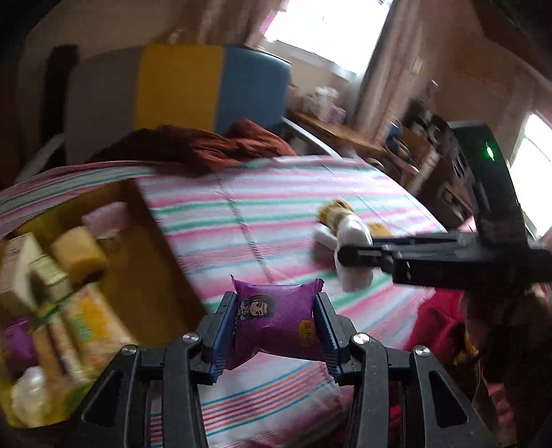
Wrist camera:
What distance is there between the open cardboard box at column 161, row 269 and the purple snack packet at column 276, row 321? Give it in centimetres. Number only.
19.8
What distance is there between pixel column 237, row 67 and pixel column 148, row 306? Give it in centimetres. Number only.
103.4
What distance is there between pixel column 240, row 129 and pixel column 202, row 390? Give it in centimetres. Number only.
76.0
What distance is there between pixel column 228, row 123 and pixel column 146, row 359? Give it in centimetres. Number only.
103.2
